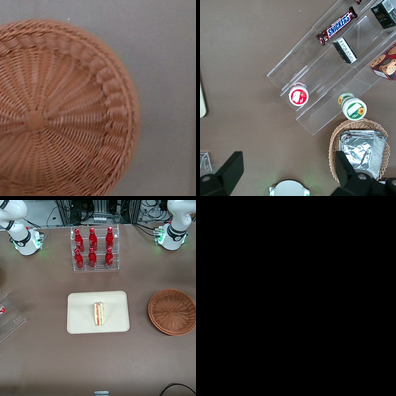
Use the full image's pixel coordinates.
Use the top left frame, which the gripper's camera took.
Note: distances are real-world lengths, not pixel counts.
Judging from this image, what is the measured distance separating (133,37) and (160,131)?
0.15 metres

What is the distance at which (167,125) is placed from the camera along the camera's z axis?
0.61 m

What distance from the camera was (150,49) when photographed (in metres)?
0.60

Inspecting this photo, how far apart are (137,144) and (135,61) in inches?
5.09

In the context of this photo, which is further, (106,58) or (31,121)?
(31,121)

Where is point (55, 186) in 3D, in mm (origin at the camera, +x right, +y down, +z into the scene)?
(-67, 142, 588)

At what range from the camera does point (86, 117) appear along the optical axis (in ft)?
1.92

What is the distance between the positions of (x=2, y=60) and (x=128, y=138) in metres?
0.22

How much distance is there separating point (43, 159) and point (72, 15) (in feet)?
0.74

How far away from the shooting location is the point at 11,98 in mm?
566

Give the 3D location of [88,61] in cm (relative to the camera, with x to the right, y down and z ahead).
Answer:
(-1.6, -5.2, 55.7)

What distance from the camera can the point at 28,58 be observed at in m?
0.56

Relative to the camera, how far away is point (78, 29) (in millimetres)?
519

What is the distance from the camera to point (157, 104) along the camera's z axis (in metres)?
0.61

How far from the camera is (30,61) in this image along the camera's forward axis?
56.2 cm

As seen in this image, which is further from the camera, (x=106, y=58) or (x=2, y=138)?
(x=2, y=138)

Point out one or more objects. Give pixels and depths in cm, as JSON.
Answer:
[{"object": "basket", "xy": [37, 119], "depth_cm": 57.5}]
